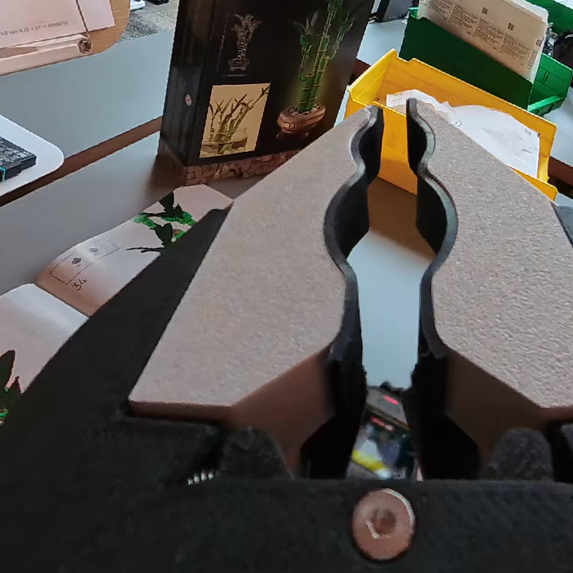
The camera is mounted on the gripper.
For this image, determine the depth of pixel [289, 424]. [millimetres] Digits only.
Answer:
78
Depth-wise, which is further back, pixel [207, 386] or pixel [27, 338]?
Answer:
pixel [27, 338]
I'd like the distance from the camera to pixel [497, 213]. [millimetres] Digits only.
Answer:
88
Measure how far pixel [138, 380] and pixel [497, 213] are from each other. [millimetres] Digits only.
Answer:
60
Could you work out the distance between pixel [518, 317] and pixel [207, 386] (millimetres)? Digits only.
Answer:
42
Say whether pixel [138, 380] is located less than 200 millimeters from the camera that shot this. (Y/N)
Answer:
Y
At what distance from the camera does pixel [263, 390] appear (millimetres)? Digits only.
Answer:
73
